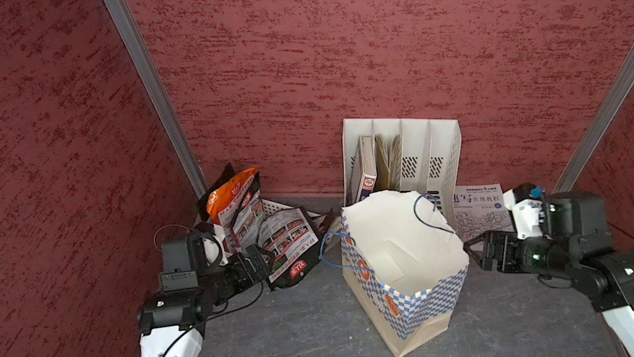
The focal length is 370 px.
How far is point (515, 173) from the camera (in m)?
1.197
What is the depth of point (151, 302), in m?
0.502
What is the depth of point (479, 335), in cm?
93.3
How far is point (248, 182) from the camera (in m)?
0.967
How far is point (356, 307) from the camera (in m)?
0.970
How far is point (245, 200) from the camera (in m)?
0.936
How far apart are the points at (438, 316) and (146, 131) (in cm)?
87.0
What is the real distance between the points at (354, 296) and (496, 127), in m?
0.633
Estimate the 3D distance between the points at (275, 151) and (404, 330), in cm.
68.3
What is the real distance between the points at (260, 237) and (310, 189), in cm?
30.5
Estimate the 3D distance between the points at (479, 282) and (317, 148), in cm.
62.0
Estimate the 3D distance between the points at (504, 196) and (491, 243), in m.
0.096
